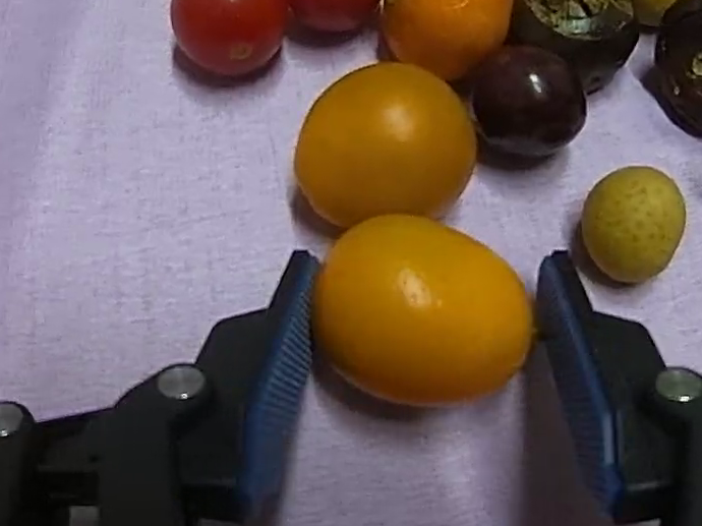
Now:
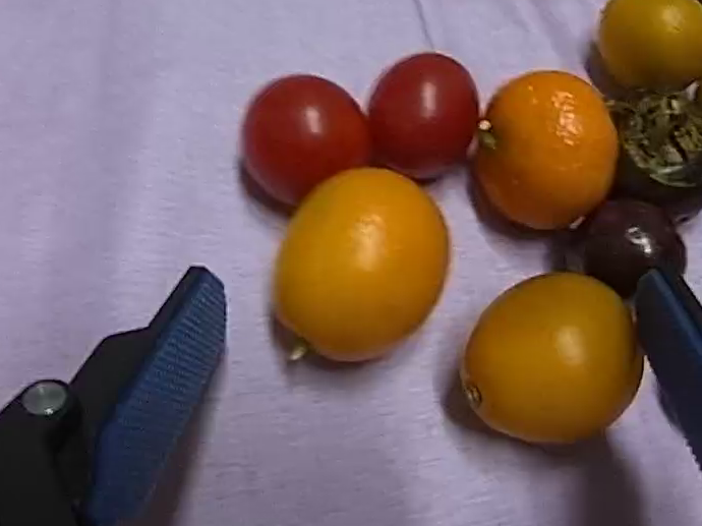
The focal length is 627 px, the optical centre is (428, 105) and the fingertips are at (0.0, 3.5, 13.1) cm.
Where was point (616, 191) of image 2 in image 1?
[511, 39]
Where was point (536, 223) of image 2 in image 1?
[429, 67]
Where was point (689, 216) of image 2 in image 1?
[601, 77]
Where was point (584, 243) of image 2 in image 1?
[473, 83]
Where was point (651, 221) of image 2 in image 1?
[548, 67]
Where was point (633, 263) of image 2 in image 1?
[518, 98]
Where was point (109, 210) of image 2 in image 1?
[45, 75]
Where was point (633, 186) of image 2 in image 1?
[532, 37]
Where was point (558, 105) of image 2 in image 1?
out of view
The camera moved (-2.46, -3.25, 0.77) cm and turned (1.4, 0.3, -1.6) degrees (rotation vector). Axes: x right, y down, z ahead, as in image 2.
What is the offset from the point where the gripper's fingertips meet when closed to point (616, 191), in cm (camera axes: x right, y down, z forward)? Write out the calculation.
In image 1: (511, 39)
Lens distortion: small
With the camera's turn undone = (511, 39) rotated by (-1.4, -0.3, 1.6) degrees = (509, 57)
Shift in y = 57 - 191 = -134 px
Pixels from centre = 57 - 105 = -48 px
Depth = (focal length × move down - pixels from centre × move ahead) / shift = (627 × (-3.25) - (-48) × 0.77) / (-134) = (-2037.75 - (-36.96)) / (-134) = -2000.79 / (-134) = 14.9 cm
Right of the camera = (x - centre x) × depth / focal length = (616 - 428) × 14.9 / 627 = 4.5 cm
Down from the camera = (y - centre y) × depth / focal length = (191 - 105) × 14.9 / 627 = 2.0 cm
Offset = (right, down, depth) - fingertips = (4.5, 2.0, 14.9) - (0.0, 3.5, 13.1) = (4.5, -1.5, 1.8) cm
Between the fingers? no
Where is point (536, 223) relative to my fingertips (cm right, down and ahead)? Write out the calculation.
In image 1: (429, 67)
Lens distortion: small
With the camera's turn undone = (429, 67) rotated by (-1.4, -0.3, 1.6) degrees = (427, 82)
Shift in y = 82 - 223 = -141 px
Pixels from centre = 82 - 105 = -23 px
Depth = (focal length × move down - pixels from centre × move ahead) / shift = (627 × (-3.25) - (-23) × 0.77) / (-141) = (-2037.75 - (-17.71)) / (-141) = -2020.04 / (-141) = 14.3 cm
Right of the camera = (x - centre x) × depth / focal length = (536 - 428) × 14.3 / 627 = 2.5 cm
Down from the camera = (y - centre y) × depth / focal length = (223 - 105) × 14.3 / 627 = 2.7 cm
Offset = (right, down, depth) - fingertips = (2.5, 2.7, 14.3) - (0.0, 3.5, 13.1) = (2.5, -0.8, 1.2) cm
Between the fingers? maybe
